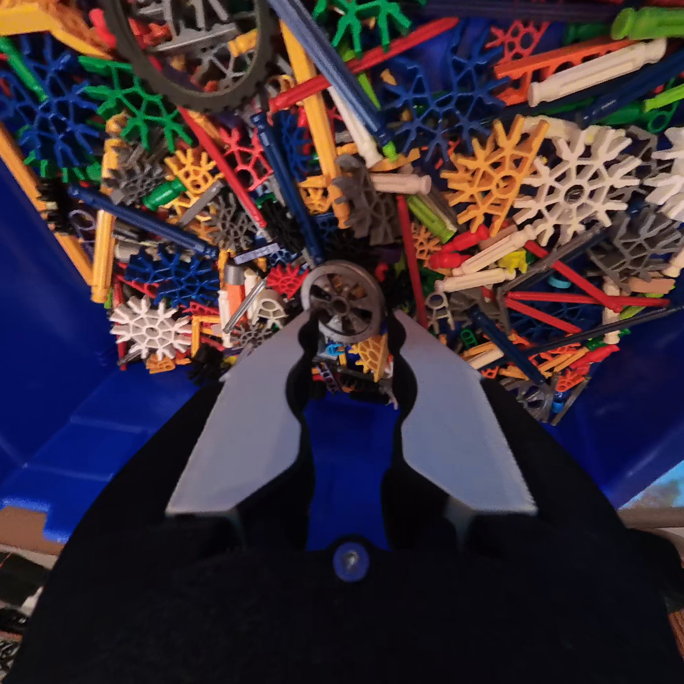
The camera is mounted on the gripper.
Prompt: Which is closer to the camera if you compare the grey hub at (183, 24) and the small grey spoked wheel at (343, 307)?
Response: the grey hub

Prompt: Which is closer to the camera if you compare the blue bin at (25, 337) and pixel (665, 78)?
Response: pixel (665, 78)

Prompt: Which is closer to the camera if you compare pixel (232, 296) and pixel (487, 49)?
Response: pixel (487, 49)

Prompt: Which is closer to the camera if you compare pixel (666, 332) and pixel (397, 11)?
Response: pixel (397, 11)

